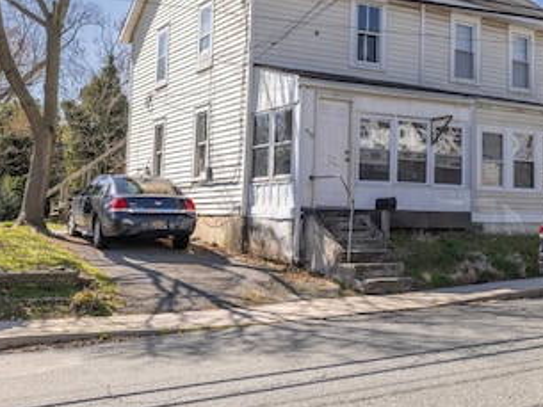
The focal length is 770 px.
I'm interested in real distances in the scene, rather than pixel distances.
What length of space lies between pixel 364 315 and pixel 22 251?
7197 millimetres

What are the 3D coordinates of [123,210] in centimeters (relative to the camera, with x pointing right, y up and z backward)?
(-302, -12, -1664)

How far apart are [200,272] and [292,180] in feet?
9.47

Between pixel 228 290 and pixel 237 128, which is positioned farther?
pixel 237 128

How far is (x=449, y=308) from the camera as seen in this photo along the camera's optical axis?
39.1 ft

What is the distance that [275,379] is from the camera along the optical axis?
7.15m

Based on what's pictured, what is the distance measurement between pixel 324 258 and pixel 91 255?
5.00m

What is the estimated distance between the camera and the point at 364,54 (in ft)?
64.7

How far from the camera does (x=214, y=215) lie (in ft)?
64.8

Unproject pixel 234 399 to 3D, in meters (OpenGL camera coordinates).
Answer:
(-0.28, -1.57, -6.46)

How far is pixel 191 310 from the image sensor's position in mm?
12028

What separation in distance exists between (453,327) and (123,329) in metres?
4.22

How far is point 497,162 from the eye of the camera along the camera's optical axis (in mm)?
18767

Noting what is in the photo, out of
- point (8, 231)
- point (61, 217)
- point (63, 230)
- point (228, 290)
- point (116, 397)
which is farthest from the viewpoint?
point (61, 217)

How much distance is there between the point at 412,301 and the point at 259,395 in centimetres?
646

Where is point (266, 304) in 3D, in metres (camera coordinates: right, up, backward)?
(-0.06, -1.60, -12.52)

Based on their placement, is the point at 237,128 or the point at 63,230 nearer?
the point at 237,128

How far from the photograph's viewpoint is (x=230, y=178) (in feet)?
62.8

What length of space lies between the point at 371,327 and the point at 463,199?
8.73 meters

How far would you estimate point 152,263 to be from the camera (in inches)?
614

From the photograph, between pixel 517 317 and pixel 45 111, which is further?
pixel 45 111

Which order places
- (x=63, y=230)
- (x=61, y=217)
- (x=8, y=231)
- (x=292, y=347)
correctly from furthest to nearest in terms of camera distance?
(x=61, y=217) > (x=63, y=230) > (x=8, y=231) > (x=292, y=347)

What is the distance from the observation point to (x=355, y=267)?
1393 centimetres
